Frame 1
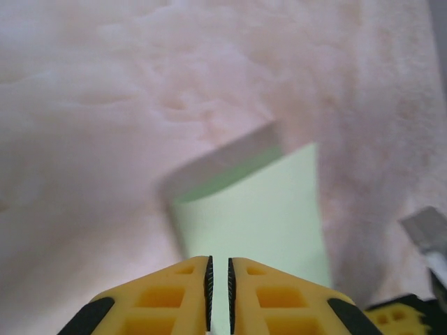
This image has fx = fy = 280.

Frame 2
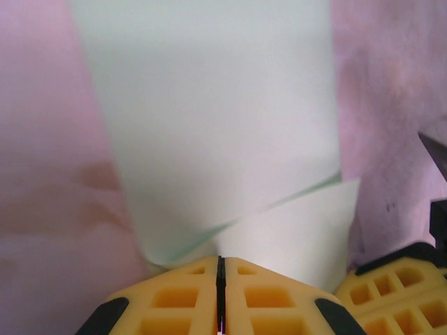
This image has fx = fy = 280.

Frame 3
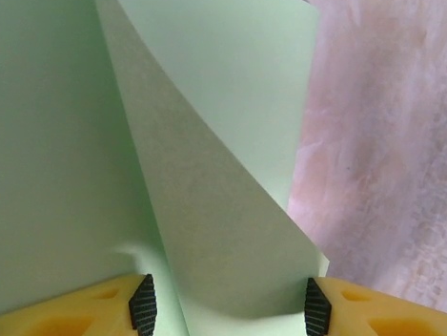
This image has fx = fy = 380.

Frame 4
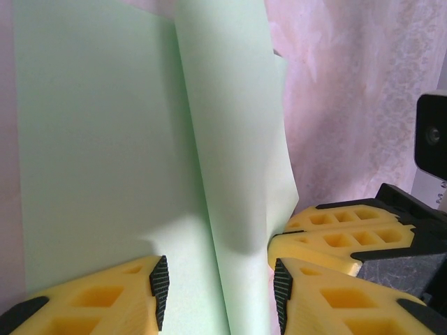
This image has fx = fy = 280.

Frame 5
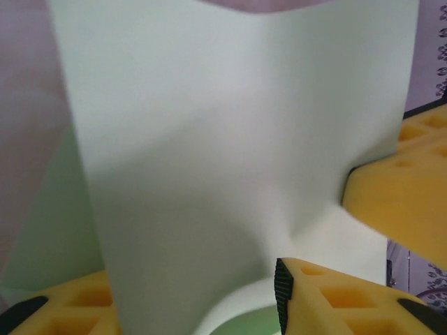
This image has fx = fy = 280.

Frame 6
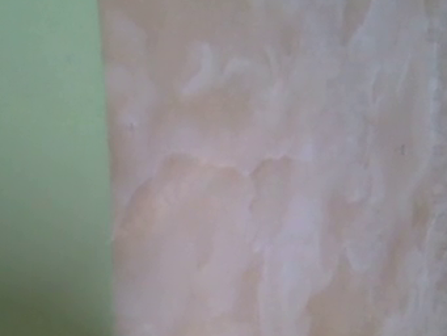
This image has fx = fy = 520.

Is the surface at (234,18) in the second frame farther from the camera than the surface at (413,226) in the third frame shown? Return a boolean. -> False
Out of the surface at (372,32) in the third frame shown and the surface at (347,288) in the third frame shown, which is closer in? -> The surface at (347,288) in the third frame shown.
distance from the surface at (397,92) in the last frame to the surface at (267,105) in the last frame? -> ~8.5 cm.
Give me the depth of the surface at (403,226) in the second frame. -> ~19.2 cm.
